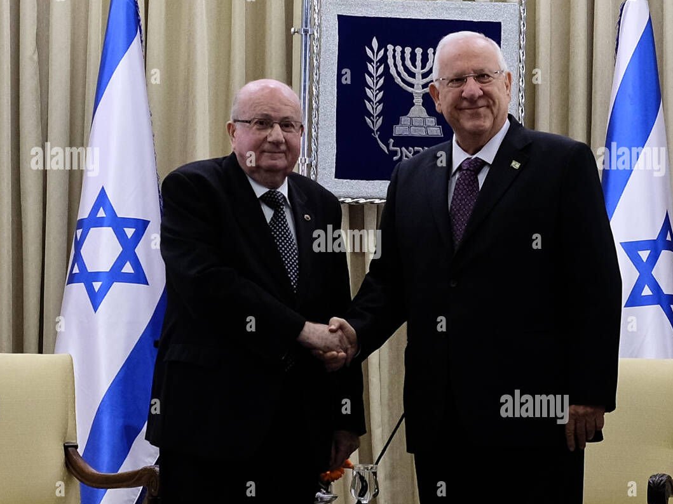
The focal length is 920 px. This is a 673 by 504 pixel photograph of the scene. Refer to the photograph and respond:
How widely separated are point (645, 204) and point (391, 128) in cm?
126

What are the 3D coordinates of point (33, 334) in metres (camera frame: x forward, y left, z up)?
(4.33, 1.43, -0.39)

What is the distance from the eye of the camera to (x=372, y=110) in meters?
4.47

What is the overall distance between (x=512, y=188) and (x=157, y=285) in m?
2.06

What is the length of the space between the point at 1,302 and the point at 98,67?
1.20 meters

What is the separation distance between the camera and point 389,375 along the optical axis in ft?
14.7

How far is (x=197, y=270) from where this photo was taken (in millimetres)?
2602

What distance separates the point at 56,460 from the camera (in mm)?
3445

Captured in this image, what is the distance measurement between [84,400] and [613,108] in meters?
2.80

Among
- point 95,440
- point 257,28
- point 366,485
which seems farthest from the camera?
point 257,28

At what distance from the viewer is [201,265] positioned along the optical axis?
2620 millimetres

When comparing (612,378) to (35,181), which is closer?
(612,378)

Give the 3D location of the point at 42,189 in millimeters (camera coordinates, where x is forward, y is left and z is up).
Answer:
(4403, 1407, 299)

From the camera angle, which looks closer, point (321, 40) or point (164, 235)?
point (164, 235)

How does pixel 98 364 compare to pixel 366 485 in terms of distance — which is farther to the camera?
pixel 98 364

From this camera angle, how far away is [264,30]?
460 centimetres

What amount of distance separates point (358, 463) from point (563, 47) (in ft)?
7.73

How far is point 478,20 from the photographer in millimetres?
4490

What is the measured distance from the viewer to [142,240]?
13.4 ft

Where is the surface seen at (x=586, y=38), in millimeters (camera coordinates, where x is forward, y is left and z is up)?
(4639, -1266, 1081)

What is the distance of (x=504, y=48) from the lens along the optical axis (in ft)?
14.7

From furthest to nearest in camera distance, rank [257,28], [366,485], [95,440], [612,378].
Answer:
[257,28] → [95,440] → [366,485] → [612,378]

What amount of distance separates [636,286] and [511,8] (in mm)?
1484
